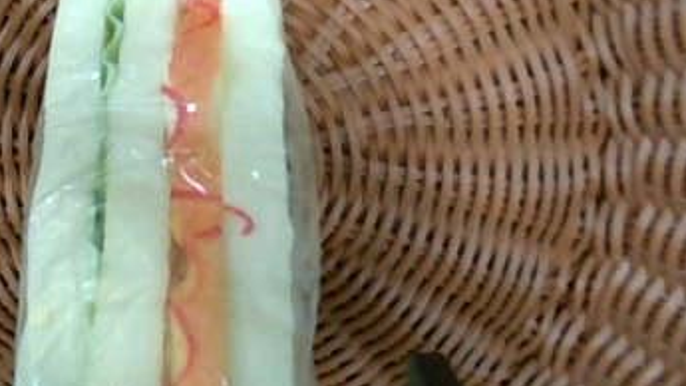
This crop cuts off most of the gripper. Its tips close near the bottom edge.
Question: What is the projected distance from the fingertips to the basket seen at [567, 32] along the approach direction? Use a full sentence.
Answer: The basket seen at [567, 32] lies ahead of the gripper tips, along the gripper axis, by 0.055 m.

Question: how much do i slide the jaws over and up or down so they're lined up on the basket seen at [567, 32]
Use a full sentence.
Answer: To point right at the basket seen at [567, 32], I need to shift 0.096 m right and 0.068 m up.

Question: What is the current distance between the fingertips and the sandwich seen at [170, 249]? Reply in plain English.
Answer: Distance from the fingertips to the sandwich seen at [170, 249]: 0.039 m.

